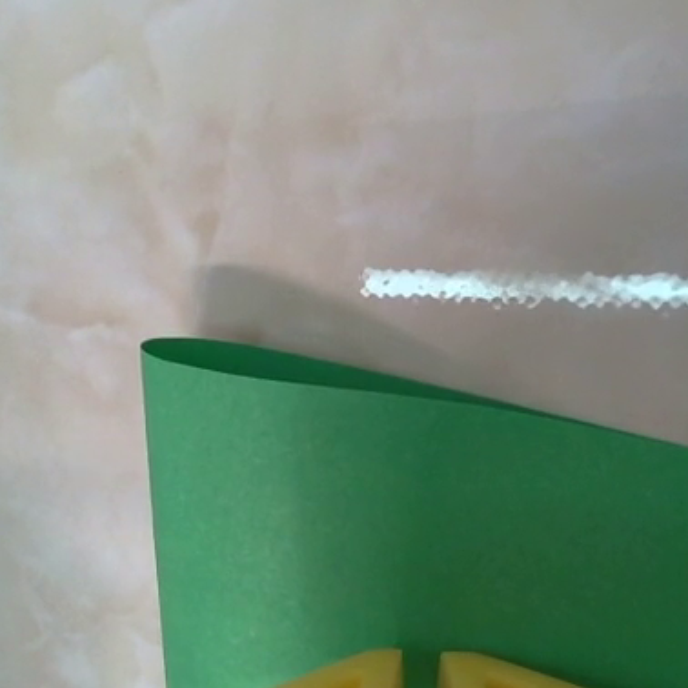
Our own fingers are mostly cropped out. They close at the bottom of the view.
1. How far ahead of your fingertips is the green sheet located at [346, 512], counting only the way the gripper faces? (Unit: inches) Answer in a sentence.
The fingertips would draw even with the green sheet located at [346, 512] after a forward move of 0.2 in.
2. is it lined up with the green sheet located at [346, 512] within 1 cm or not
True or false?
False
